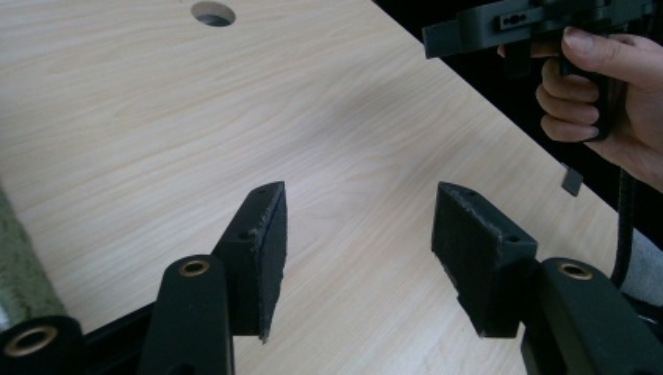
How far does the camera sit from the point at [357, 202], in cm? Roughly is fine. approximately 32 cm
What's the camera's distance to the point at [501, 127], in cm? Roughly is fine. approximately 45 cm
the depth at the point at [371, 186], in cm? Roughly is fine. approximately 33 cm
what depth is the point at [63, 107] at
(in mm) approximately 279 mm
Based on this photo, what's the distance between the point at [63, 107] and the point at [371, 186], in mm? approximately 274 mm
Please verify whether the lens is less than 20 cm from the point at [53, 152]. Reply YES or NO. NO
